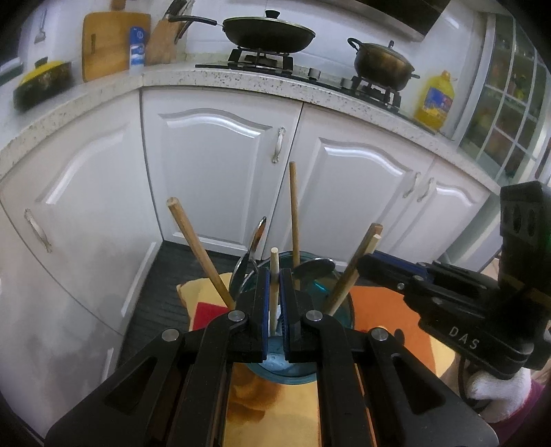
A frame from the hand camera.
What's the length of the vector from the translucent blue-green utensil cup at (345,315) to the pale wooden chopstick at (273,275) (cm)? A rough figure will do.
The distance is about 12 cm.

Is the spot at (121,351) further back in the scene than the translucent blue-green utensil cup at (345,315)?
Yes

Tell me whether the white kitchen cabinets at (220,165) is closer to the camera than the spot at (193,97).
No

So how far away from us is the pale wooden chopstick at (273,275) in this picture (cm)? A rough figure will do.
12 cm, roughly.

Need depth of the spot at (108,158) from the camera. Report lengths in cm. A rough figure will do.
39 cm, roughly.

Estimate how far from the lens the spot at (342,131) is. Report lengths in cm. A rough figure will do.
49 cm, roughly.

